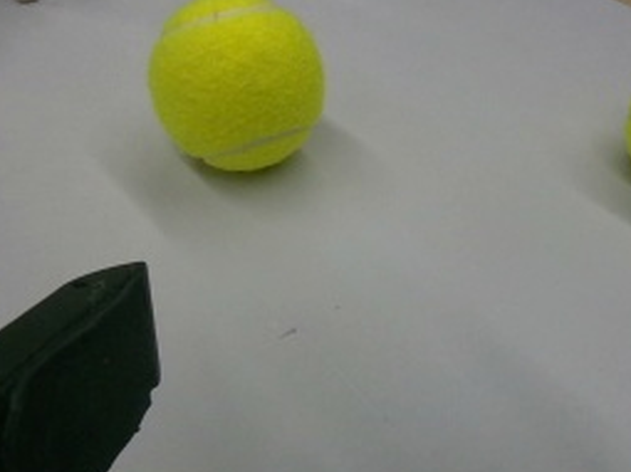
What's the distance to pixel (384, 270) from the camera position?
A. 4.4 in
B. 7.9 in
B
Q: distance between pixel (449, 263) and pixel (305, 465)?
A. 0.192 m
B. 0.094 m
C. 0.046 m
B
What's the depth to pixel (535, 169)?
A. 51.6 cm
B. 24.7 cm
B
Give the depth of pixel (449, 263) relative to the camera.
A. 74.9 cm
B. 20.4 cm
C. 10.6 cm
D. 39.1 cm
B
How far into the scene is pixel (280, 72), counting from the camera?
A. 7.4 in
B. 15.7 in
A
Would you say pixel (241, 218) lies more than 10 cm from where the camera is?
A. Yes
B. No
A
